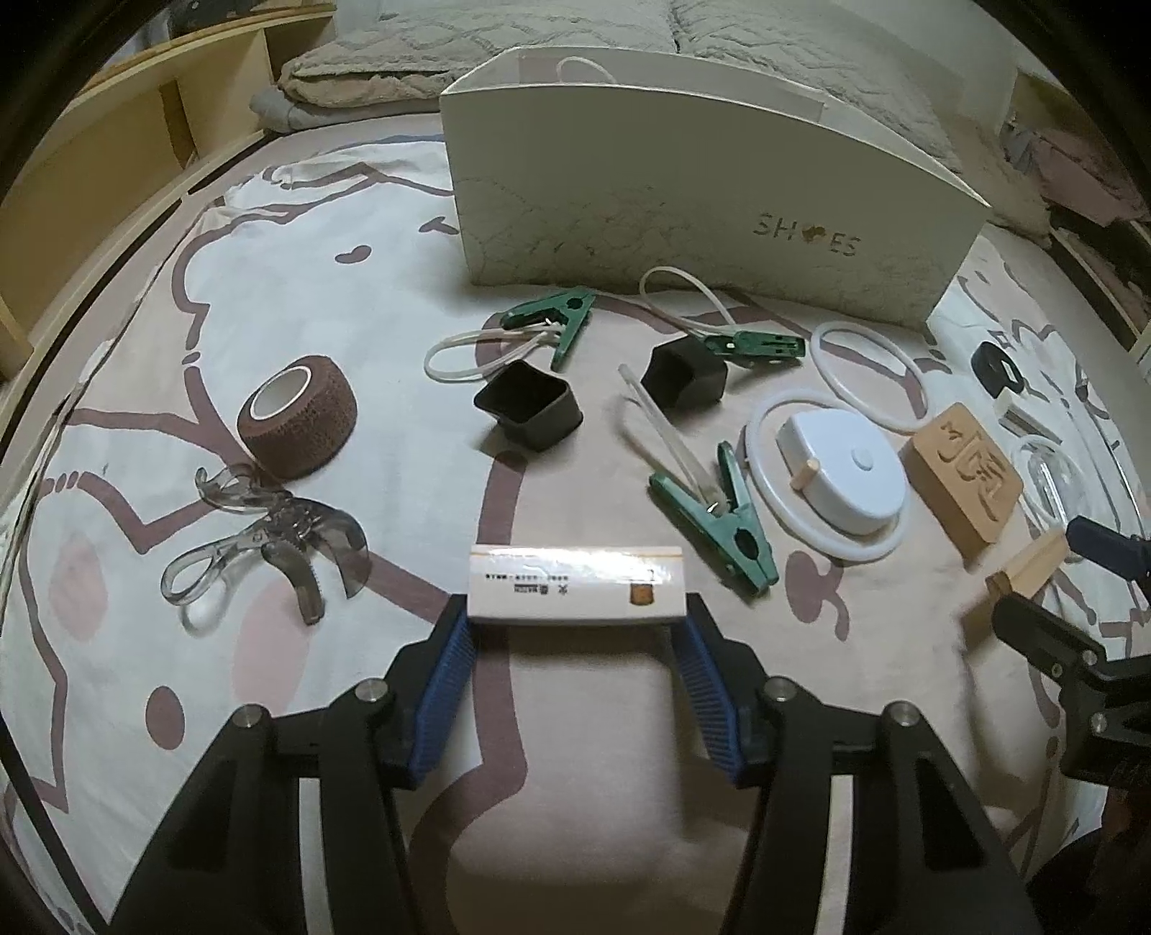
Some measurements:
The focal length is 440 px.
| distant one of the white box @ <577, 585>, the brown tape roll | The brown tape roll |
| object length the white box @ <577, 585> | 5.3cm |
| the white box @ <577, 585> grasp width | 1.9cm |
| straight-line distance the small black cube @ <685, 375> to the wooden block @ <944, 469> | 12.6cm |
